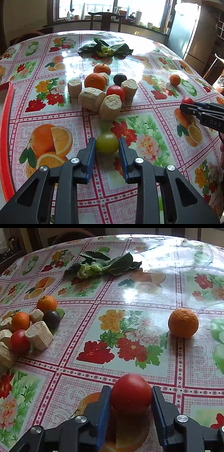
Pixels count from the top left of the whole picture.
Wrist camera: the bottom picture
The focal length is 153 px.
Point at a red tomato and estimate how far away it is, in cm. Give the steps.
Position in the image: (131, 393)
Endpoints: (111, 394), (151, 394)
Size in pixels = 151 − 111 = 40 px
True size ≈ 2.9 cm
Depth = focal length × true size / size in pixels = 153 × 2.9 / 40 = 11.1 cm
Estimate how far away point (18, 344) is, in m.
0.156
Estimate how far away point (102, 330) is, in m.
0.187
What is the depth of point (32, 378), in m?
0.148
